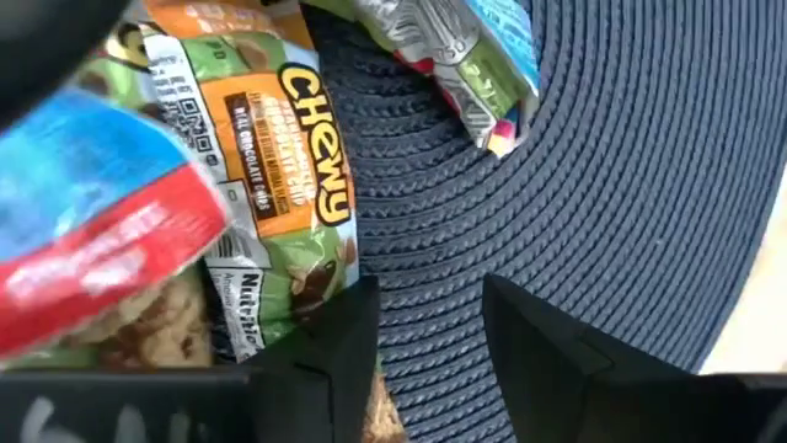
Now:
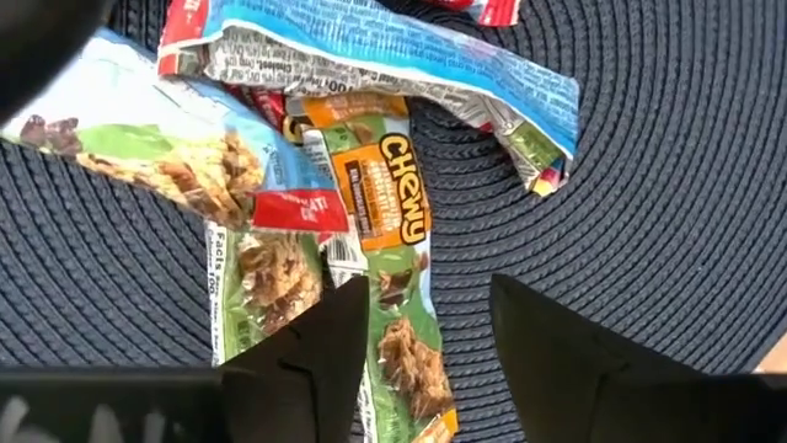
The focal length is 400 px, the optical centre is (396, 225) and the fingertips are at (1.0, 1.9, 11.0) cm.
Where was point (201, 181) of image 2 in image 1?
out of view
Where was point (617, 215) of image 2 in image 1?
[575, 186]
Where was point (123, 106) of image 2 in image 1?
out of view
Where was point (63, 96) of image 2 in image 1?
out of view
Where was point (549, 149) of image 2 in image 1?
[507, 88]
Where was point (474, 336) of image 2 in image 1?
[423, 350]
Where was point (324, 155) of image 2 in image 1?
[187, 82]
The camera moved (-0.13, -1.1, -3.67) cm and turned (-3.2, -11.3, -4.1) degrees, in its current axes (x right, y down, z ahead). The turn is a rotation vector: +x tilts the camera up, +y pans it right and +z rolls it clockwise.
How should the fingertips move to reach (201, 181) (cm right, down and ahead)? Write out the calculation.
Match in image 1: out of view, so can't triangulate
Depth by eye ~ 9.2 cm
Right of the camera = (x - centre x) * depth / focal length = (201 - 396) * 9.2 / 400 = -4.5 cm
Down from the camera = (y - centre y) * depth / focal length = (181 - 225) * 9.2 / 400 = -1.0 cm
Offset = (right, down, depth) - fingertips = (-4.5, -1.0, 9.2) - (1.0, 1.9, 11.0) = (-5.5, -2.9, -1.8) cm
Is that point where the fingertips would close? no
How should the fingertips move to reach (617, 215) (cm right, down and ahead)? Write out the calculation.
Match in image 1: (575, 186)
Lens distortion: small
Corrected for the turn = (575, 186) rotated by (3.2, 11.3, 4.1) degrees = (686, 175)
Shift in x = 686 - 617 = 69 px
Pixels from centre = 686 - 396 = 290 px
Depth = (focal length * move right - pixels from centre * move ahead) / shift = (400 * (-0.13) - 290 * (-3.67)) / 69 = (-52 - (-1064.3)) / 69 = 1012.3 / 69 = 14.7 cm
Right of the camera = (x - centre x) * depth / focal length = (617 - 396) * 14.7 / 400 = 8.1 cm
Down from the camera = (y - centre y) * depth / focal length = (215 - 225) * 14.7 / 400 = -0.4 cm
Offset = (right, down, depth) - fingertips = (8.1, -0.4, 14.7) - (1.0, 1.9, 11.0) = (7.1, -2.3, 3.7) cm
Is that point where the fingertips would close? no
